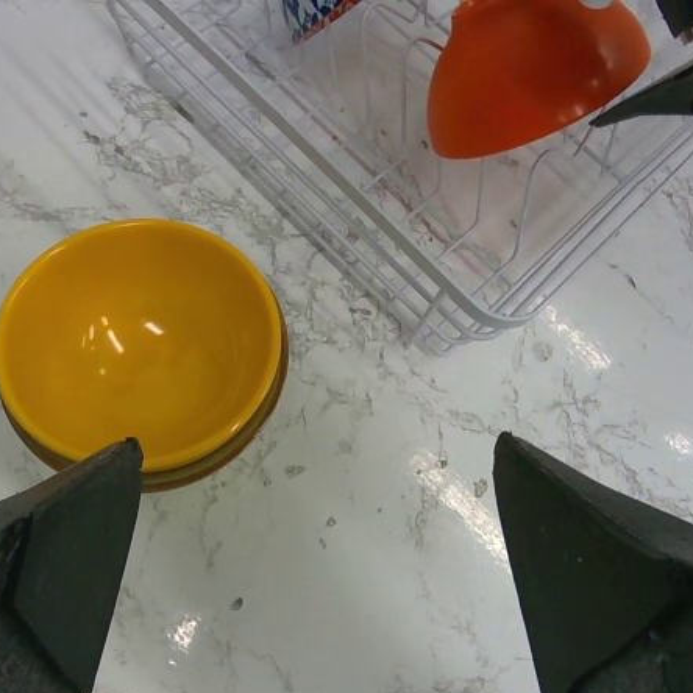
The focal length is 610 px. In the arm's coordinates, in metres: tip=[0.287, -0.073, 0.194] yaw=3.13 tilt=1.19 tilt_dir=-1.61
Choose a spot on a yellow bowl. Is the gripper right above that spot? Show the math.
Yellow bowl: at (138, 331)
Going straight down, the gripper lands at: (298, 519)
Error right in the picture ≈ -0.075 m
Error up in the picture ≈ 0.077 m
Picture right, in the arm's axes = (cos(yaw), sin(yaw)) = (cos(3.13), sin(3.13)) = (-1.000, 0.012)
Picture up, in the arm's axes = (-sin(yaw), cos(yaw)) = (-0.012, -1.000)
Move = error right × picture right + error up × picture up = -0.075 × (-1.000, 0.012) + 0.077 × (-0.012, -1.000) = (0.074, -0.078) m
Goal = tip + move = (0.287, -0.073) + (0.074, -0.078) = (0.361, -0.151) m
Distance to move = √(0.074² + (-0.078)²) = 0.108 m
Lined up (within 0.02 m)? 0.108 ≥ 0.02, so no
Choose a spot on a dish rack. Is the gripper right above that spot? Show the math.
Dish rack: at (461, 245)
Going straight down, the gripper lands at: (298, 519)
Error right in the picture ≈ 0.100 m
Error up in the picture ≈ 0.167 m
Picture right, in the arm's axes = (cos(yaw), sin(yaw)) = (cos(3.13), sin(3.13)) = (-1.000, 0.012)
Picture up, in the arm's axes = (-sin(yaw), cos(yaw)) = (-0.012, -1.000)
Move = error right × picture right + error up × picture up = 0.100 × (-1.000, 0.012) + 0.167 × (-0.012, -1.000) = (-0.102, -0.166) m
Goal = tip + move = (0.287, -0.073) + (-0.102, -0.166) = (0.185, -0.239) m
Distance to move = √((-0.102)² + (-0.166)²) = 0.195 m
Lined up (within 0.02 m)? 0.195 ≥ 0.02, so no
